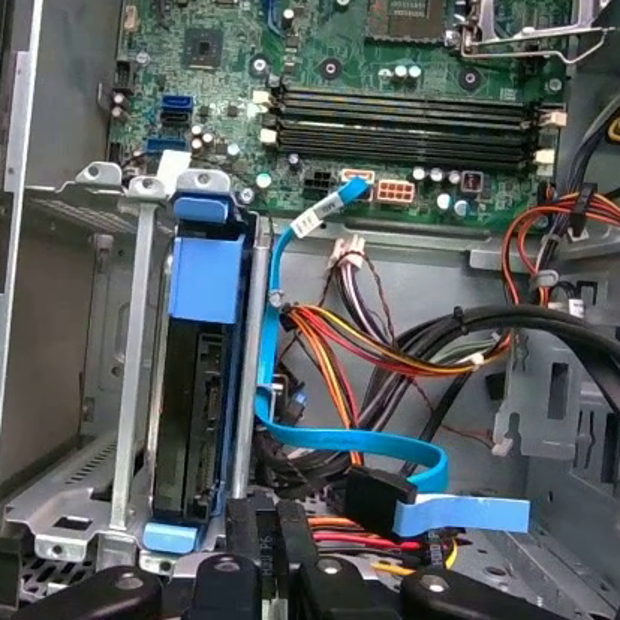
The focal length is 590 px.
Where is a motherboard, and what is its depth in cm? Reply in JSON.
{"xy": [291, 56], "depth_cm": 32.6}
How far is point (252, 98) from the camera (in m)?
0.328
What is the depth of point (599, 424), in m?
0.312
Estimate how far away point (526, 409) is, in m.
0.273
